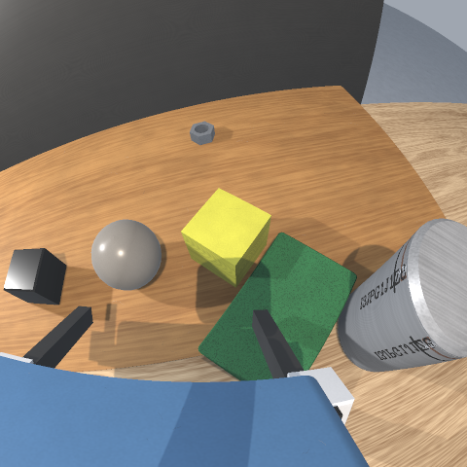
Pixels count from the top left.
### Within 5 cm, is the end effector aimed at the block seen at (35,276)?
no

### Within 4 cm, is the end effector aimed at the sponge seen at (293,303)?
no

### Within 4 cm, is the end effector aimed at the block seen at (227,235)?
no

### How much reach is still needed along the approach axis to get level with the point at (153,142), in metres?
about 0.170 m

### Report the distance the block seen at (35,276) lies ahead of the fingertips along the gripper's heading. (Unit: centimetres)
about 3.3 cm

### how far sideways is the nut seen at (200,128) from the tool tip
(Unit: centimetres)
2.0 cm right

